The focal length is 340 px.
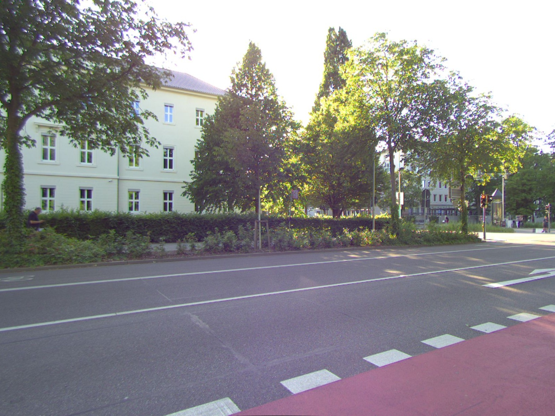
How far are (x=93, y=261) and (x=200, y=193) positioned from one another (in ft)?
43.2

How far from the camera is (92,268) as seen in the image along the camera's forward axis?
31.4ft

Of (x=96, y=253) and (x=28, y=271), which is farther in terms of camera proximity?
(x=96, y=253)

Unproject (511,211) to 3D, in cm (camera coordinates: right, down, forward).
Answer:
(3964, 59, 5745)

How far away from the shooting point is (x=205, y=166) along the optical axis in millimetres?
23699

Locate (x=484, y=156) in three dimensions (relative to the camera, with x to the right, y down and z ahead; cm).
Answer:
(1191, -286, 1960)

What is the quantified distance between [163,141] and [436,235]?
24.9 m

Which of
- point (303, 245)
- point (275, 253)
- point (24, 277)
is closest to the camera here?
point (24, 277)

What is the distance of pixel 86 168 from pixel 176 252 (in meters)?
21.2

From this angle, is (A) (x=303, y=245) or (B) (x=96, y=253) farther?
(A) (x=303, y=245)

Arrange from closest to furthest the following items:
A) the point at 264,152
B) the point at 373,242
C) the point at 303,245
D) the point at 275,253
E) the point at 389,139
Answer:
the point at 275,253 → the point at 264,152 → the point at 303,245 → the point at 373,242 → the point at 389,139

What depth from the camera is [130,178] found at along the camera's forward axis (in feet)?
102

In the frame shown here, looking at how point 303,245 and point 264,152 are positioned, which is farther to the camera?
point 303,245

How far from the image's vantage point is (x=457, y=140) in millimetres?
20346

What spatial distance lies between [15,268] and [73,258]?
58.6 inches

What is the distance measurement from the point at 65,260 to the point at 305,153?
17.4 meters

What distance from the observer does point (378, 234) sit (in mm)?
18153

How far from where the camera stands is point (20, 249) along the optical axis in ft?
33.9

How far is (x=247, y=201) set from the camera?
876 inches

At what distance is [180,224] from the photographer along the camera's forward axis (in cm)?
1850

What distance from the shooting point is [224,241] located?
14075 mm

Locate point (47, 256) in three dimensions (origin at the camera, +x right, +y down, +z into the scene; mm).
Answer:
(-7016, 1425, 10457)

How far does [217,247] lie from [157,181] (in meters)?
20.4
